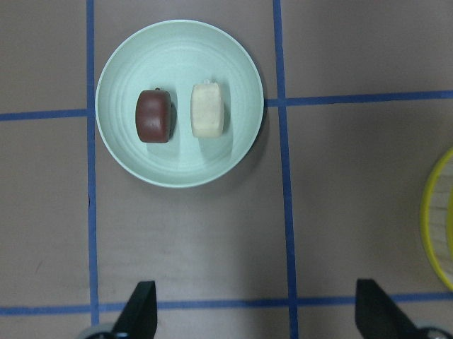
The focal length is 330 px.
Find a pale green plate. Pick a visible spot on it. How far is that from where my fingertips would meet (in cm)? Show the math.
Where the fingertips would meet: pixel (253, 287), depth ≈ 16.0 cm
Pale green plate: pixel (170, 56), depth ≈ 41.3 cm
Ahead = object depth - fingertip depth = 41.3 - 16.0 = 25.3 cm
Right of the fingertips ≈ -8.6 cm
Down from the fingertips ≈ -20.1 cm
Total distance = √(ahead² + right² + down²) = √(25.3² + (-8.6)² + (-20.1)²) = 33.4 cm
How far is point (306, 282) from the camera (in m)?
0.39
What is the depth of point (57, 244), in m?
0.41
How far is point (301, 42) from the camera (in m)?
0.41
